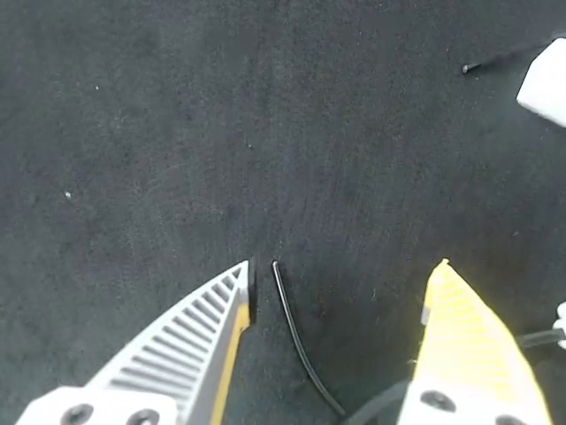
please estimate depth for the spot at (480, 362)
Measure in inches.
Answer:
~3.3 inches
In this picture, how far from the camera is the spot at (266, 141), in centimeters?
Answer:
~18.9 centimeters
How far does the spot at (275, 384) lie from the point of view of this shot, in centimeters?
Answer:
~16.4 centimeters
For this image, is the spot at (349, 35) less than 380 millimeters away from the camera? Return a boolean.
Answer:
True
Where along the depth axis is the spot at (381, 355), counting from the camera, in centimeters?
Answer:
~17.0 centimeters
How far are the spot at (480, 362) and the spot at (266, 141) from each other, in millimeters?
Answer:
~131 millimeters
